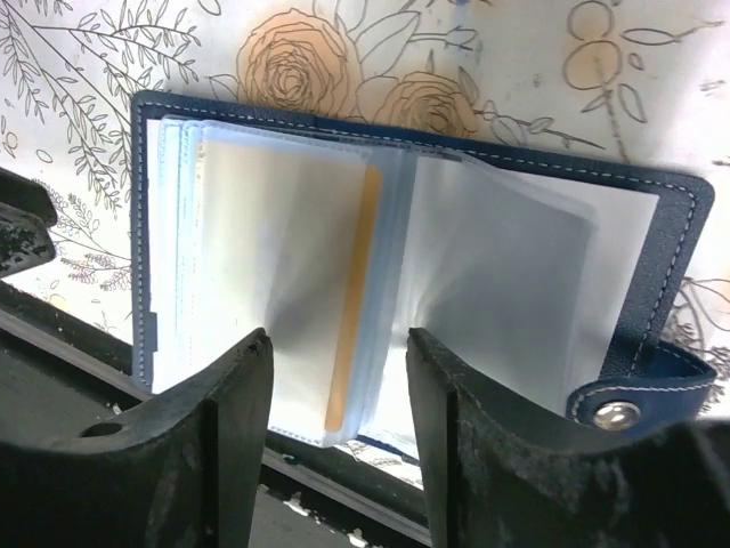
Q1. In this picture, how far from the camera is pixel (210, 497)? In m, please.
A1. 0.080

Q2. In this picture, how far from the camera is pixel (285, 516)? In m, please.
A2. 0.193

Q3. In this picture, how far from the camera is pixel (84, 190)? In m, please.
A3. 0.179

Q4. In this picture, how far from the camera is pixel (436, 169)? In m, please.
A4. 0.139

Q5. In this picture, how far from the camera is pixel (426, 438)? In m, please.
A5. 0.119

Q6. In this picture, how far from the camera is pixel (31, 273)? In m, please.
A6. 0.199

